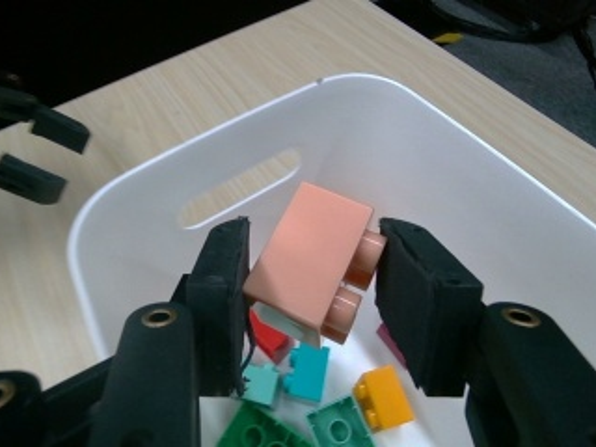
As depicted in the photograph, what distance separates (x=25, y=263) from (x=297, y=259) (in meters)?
0.327

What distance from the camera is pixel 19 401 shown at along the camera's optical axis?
0.174ft

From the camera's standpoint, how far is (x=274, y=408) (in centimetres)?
25.0

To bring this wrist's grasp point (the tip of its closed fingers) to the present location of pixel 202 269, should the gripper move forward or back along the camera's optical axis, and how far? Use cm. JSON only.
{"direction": "back", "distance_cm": 3.6}

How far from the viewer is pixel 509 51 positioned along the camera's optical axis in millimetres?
1494

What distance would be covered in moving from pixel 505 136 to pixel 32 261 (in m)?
0.440

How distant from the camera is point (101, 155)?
15.30 inches

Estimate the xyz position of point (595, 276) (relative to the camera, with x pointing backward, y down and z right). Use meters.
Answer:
(-0.172, 0.022, 0.123)

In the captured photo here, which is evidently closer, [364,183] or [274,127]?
[274,127]

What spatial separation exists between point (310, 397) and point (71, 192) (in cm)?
28.5

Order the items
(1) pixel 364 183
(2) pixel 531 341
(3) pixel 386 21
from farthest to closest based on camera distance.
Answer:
(3) pixel 386 21
(1) pixel 364 183
(2) pixel 531 341

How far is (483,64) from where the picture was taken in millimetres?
1457

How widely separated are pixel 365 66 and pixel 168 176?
0.333 m

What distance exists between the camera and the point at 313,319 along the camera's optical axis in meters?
0.085

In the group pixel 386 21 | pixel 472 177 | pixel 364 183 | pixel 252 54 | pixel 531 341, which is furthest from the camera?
pixel 386 21

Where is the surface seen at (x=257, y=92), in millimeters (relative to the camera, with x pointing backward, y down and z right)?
(-433, -141, -43)

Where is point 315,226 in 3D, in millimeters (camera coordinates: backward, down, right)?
(-96, 1, 4)

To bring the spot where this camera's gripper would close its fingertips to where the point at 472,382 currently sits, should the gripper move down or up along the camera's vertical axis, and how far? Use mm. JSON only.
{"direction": "down", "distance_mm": 22}

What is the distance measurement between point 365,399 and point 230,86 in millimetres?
342

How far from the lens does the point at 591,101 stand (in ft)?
4.418

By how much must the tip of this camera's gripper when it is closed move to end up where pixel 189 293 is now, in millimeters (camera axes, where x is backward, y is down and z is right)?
(41, 6, -23)

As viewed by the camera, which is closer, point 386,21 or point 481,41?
point 386,21

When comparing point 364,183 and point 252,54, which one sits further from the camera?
point 252,54

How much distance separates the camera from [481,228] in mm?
214

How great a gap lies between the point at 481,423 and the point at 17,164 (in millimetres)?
278

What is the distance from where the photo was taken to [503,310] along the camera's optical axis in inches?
2.81

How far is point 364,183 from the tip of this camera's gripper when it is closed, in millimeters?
167
